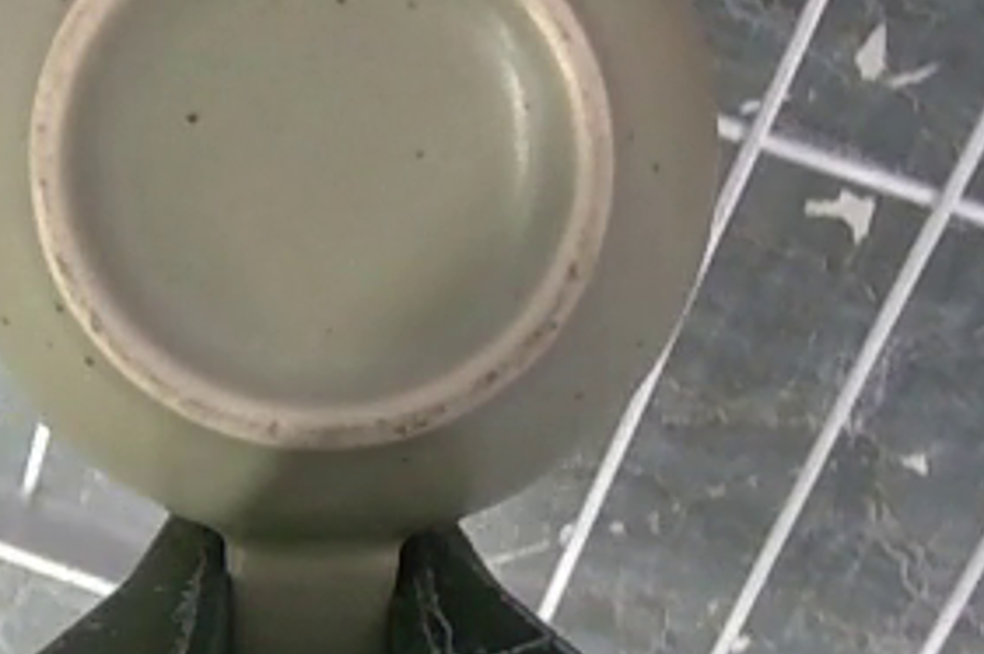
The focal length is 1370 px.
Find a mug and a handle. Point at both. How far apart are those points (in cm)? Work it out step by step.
Mug: pixel (320, 173), depth ≈ 9.3 cm
Handle: pixel (313, 599), depth ≈ 10.8 cm
Difference across the image ≈ 3.2 cm
Depth difference = 10.8 - 9.3 = 1.5 cm
Total distance = √(difference across the image² + depth difference²) = √(3.2² + 1.5²) = 3.5 cm
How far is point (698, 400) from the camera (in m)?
0.234
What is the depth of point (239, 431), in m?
0.097
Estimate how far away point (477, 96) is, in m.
0.092
